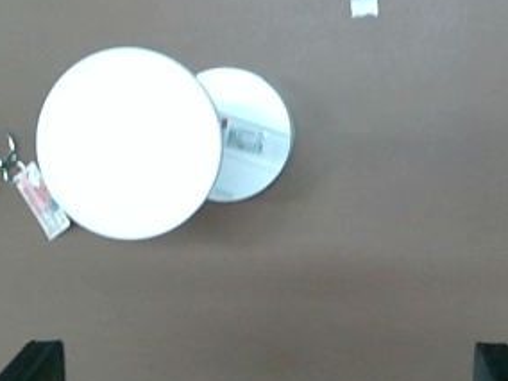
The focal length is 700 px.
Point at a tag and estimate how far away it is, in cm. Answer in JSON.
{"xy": [25, 179], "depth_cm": 65.1}
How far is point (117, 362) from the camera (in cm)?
64.8
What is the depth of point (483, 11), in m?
0.634
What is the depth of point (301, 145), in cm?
64.2
